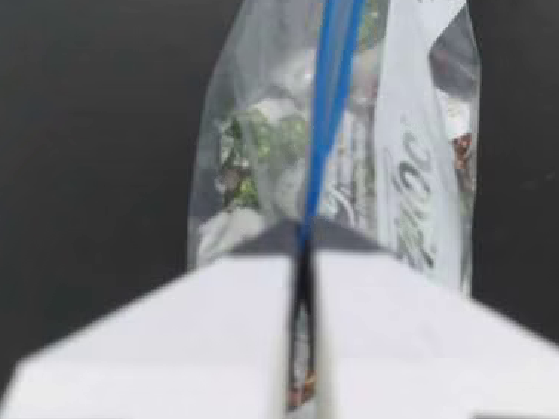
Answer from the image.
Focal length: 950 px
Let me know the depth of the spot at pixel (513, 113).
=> 35.4 centimeters
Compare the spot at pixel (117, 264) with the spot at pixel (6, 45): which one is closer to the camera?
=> the spot at pixel (117, 264)
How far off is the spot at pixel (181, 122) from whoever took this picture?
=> 33.6 centimeters
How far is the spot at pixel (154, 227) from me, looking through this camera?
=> 31.2 centimeters
